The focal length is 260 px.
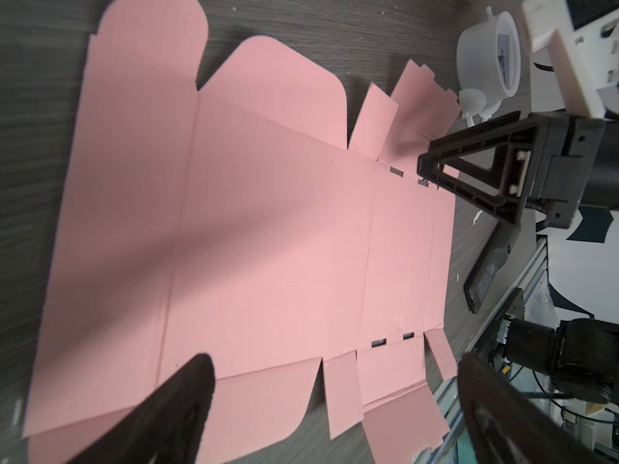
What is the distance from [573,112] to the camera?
0.505ft

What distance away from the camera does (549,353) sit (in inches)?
13.08

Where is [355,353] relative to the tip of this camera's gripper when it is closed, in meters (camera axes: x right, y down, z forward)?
(0.031, 0.045, 0.118)

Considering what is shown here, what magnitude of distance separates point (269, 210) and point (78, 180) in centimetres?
8.5

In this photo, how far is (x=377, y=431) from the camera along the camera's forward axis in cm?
21.8

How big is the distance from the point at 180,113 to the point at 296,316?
0.129 meters

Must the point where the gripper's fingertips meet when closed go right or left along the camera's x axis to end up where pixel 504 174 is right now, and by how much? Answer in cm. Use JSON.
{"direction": "right", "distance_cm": 12.6}

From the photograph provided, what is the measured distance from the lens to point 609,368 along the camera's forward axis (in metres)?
0.277

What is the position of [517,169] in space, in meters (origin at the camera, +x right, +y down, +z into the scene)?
(0.139, -0.039, 0.160)

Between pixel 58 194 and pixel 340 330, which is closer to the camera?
pixel 58 194

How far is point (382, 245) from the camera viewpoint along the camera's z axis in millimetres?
223

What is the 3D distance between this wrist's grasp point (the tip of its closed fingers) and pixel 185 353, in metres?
0.085

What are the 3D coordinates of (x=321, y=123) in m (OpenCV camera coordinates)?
(0.009, -0.071, 0.178)

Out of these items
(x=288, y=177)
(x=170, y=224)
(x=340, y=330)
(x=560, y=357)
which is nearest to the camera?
(x=170, y=224)

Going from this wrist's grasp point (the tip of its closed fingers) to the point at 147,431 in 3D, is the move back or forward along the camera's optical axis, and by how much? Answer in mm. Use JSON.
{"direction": "back", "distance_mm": 26}

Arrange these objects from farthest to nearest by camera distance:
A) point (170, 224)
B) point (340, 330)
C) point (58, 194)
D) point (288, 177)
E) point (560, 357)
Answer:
1. point (560, 357)
2. point (340, 330)
3. point (288, 177)
4. point (170, 224)
5. point (58, 194)

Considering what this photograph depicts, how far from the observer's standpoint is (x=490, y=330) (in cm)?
36.7

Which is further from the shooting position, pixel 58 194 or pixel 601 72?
pixel 601 72

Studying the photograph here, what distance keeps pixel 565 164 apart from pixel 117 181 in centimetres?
24.3

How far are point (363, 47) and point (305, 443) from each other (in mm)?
280

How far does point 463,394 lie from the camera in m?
0.088

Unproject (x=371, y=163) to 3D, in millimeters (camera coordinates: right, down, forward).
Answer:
(52, -53, 209)

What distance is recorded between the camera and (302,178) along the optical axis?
174mm

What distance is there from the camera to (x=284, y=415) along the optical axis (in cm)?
17.5

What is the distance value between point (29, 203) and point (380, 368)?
0.800ft

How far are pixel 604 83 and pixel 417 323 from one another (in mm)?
225
